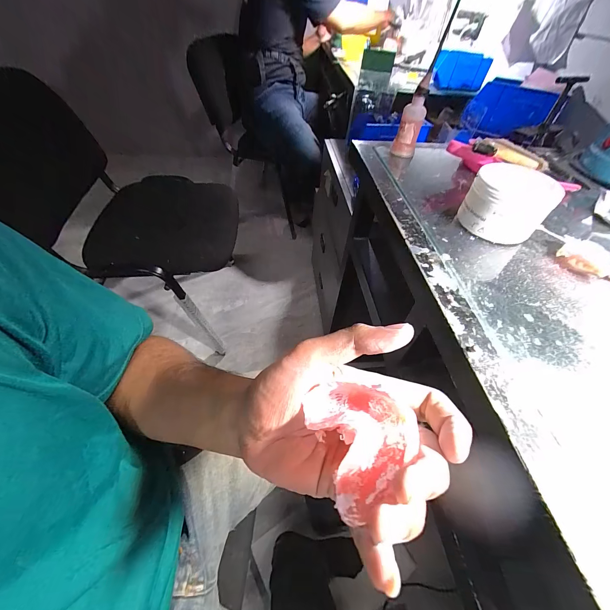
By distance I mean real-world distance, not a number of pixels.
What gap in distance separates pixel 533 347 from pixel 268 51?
4.949 feet

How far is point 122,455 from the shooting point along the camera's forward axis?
0.262m

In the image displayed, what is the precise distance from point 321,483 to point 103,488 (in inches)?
7.50

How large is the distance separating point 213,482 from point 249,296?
3.299 ft

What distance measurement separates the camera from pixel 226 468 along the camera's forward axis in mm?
379

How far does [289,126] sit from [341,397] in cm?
123.7

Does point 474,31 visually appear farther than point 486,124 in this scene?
Yes

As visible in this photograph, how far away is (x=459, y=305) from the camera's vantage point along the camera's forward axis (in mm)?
279

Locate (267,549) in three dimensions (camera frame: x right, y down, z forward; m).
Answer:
(-0.101, 0.658, 0.748)

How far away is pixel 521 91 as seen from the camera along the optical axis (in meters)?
0.699

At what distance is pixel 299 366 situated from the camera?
170 mm

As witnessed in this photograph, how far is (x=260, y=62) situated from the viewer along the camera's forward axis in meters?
1.260

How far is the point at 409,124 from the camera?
45.5 cm

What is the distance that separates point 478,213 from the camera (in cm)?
33.8

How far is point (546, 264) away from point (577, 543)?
0.280m

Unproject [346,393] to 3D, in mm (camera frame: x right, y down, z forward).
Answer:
(26, 54, 170)

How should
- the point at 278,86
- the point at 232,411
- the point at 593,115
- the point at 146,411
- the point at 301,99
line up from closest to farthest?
the point at 232,411, the point at 146,411, the point at 593,115, the point at 278,86, the point at 301,99

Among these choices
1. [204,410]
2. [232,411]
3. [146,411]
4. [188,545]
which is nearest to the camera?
[232,411]

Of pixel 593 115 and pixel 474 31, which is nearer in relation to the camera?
pixel 593 115

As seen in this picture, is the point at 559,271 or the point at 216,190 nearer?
the point at 559,271

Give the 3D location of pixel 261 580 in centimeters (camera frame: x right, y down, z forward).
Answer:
(-11.2, 70.2, 70.7)

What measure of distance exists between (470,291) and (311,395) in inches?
8.75

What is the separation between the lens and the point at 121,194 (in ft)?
3.086
